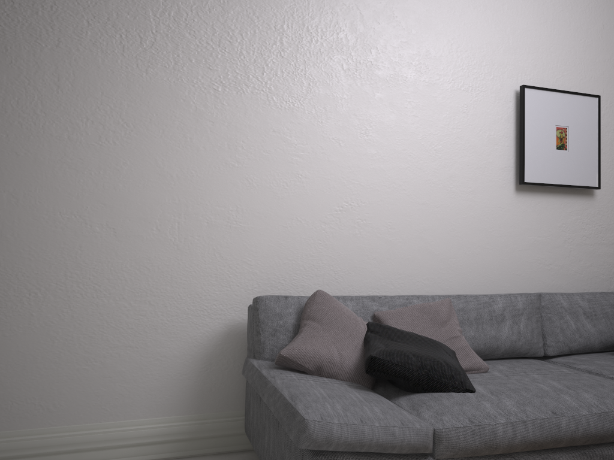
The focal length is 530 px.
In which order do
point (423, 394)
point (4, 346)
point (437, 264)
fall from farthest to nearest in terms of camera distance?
1. point (437, 264)
2. point (4, 346)
3. point (423, 394)

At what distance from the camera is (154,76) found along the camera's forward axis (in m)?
2.45

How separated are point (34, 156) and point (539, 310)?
249 centimetres

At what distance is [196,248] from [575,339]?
1960mm

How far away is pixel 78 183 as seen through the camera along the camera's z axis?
2339mm

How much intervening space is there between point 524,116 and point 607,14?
101 centimetres

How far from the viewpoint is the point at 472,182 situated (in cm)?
300

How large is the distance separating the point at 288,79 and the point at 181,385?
157 cm

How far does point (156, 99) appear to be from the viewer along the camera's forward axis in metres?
2.45

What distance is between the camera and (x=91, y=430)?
7.61 ft

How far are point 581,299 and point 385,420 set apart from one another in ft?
5.74

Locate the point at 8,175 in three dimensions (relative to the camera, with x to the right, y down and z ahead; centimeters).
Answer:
(-136, -23, 225)

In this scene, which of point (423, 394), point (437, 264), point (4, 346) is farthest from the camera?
point (437, 264)

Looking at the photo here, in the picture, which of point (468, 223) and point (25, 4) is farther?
point (468, 223)

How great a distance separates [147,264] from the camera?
7.95ft

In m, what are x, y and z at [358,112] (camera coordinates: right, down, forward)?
(0.16, -0.62, 2.78)

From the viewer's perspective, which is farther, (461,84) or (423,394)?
(461,84)

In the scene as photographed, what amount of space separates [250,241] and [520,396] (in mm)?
1379

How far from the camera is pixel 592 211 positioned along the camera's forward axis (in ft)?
10.8

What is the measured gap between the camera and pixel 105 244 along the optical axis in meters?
2.37

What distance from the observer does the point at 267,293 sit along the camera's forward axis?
2.60 m

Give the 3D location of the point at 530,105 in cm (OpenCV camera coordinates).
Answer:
(117, -73, 307)

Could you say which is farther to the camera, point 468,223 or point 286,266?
point 468,223
